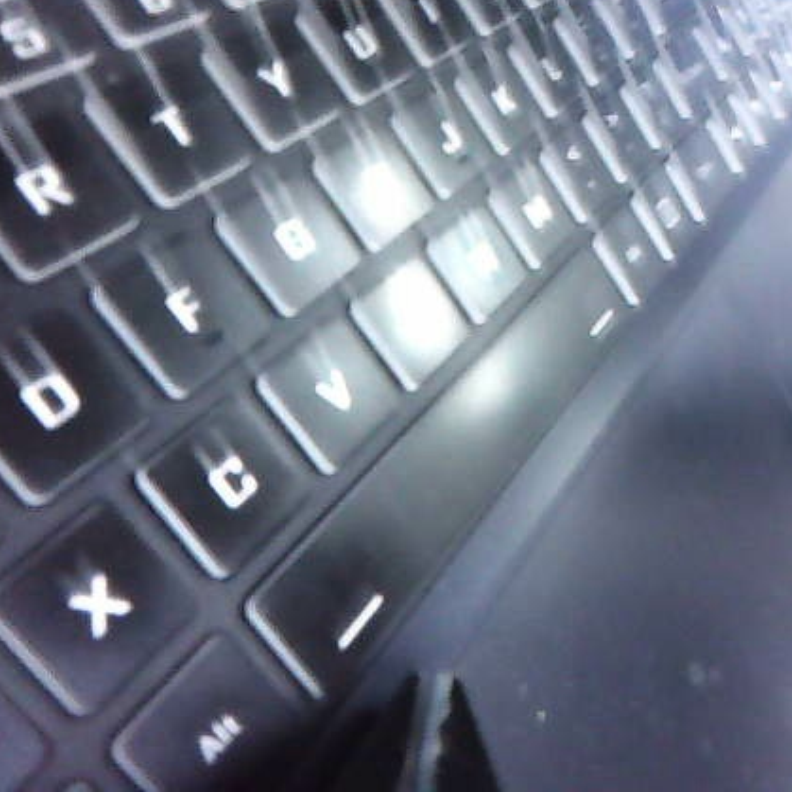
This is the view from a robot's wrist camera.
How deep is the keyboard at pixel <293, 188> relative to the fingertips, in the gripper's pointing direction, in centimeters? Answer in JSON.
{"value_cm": 4.2}
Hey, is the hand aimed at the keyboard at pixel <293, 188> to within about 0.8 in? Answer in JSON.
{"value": false}
